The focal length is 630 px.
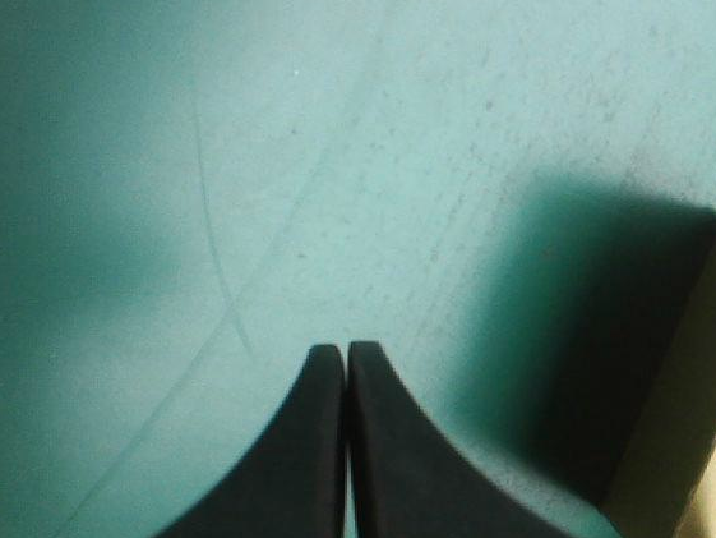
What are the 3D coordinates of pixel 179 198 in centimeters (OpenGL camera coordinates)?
(-6.7, 2.6, -23.5)

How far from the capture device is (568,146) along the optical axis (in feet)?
1.019

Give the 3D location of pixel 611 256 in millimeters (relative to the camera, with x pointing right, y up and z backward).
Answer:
(130, 7, -330)

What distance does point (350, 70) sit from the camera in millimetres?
257

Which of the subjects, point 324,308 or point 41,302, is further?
point 324,308

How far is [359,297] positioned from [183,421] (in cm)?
8.6

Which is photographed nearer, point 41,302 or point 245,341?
point 41,302

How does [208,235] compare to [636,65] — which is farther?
[636,65]

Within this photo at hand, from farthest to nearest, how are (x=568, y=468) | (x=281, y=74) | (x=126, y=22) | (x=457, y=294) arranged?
(x=568, y=468), (x=457, y=294), (x=281, y=74), (x=126, y=22)

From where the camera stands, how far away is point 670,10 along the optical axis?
32.9 cm

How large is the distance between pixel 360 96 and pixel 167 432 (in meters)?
0.154

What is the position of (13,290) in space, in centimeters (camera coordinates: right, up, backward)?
(-11.8, -0.7, -21.5)

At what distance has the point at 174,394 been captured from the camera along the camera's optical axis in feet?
0.799

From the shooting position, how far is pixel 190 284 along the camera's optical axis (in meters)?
0.241

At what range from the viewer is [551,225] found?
311 mm

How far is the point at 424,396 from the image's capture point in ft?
0.956

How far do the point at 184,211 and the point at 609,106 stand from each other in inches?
8.55

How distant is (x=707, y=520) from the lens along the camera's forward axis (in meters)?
0.378

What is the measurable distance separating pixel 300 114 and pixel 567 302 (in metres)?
0.165

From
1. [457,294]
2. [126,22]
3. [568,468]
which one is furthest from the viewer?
[568,468]

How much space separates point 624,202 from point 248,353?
208 millimetres

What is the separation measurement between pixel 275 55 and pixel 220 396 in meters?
0.136

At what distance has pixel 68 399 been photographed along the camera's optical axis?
228 millimetres
